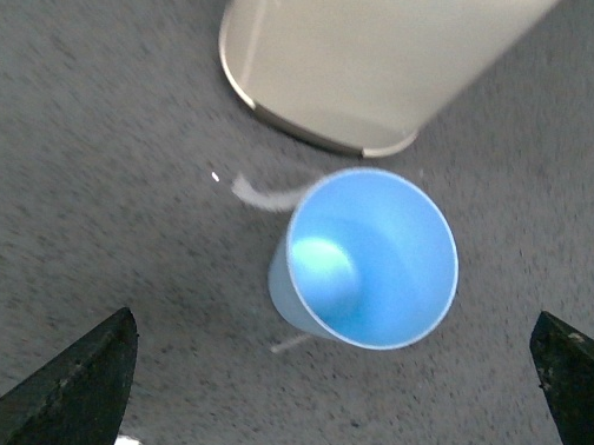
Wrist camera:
the spot at pixel (171, 71) camera distance = 11 inches
foreground pick, the spot at pixel (61, 73) vs the spot at pixel (550, 65) = The spot at pixel (61, 73)
distance camera to the spot at pixel (294, 175) = 11 inches
measured depth of the spot at pixel (380, 140) = 11 inches
the spot at pixel (305, 31) depth (from camera) = 8 inches
